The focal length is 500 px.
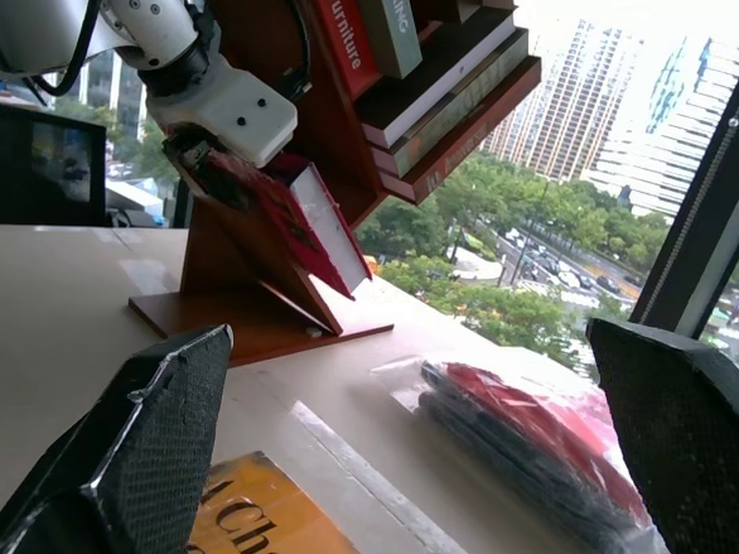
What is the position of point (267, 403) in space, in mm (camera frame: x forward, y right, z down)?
(412, -84, 105)

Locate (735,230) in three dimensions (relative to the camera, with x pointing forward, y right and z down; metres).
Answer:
(0.689, 0.506, -0.064)

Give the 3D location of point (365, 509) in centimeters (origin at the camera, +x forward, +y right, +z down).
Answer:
(31.6, -0.3, 14.8)

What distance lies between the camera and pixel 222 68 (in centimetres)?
32.5

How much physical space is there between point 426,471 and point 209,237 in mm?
346

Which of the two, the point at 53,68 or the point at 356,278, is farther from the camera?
the point at 356,278

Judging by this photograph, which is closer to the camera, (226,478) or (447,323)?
(226,478)

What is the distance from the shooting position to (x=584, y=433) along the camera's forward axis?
0.376 meters

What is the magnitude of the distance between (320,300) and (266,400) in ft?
0.515

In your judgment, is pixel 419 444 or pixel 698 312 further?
pixel 698 312

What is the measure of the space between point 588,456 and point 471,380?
11.7 centimetres

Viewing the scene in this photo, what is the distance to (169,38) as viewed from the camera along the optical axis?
294mm

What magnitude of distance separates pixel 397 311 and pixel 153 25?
0.485 metres

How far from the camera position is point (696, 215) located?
671 mm

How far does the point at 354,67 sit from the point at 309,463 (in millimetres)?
329

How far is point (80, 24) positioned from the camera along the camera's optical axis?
25.2 centimetres

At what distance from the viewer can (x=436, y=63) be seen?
18.67 inches

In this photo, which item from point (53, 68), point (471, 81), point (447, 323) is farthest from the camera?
point (447, 323)

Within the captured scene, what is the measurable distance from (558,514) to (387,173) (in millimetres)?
326

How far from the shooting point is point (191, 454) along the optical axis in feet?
0.257

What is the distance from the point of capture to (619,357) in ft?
0.295

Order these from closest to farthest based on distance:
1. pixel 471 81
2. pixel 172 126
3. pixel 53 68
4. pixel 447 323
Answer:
1. pixel 53 68
2. pixel 172 126
3. pixel 471 81
4. pixel 447 323

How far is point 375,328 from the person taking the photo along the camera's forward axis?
61.2cm
